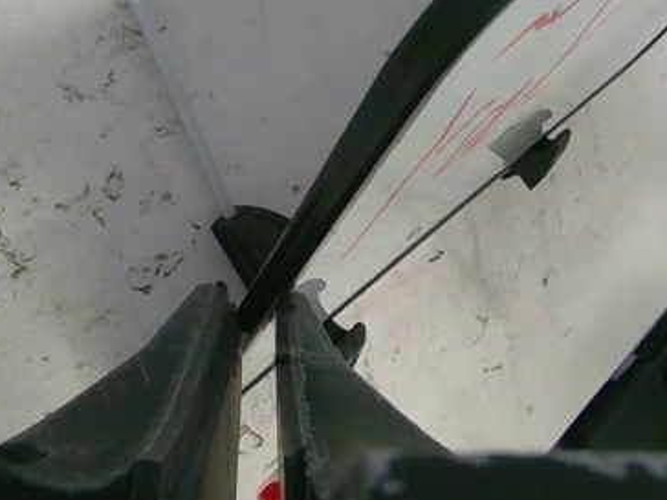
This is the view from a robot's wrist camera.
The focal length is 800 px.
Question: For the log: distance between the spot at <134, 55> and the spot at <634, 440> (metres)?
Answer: 0.425 m.

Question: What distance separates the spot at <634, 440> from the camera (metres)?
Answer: 0.528 m.

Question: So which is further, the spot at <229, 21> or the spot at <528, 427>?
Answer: The spot at <528, 427>.

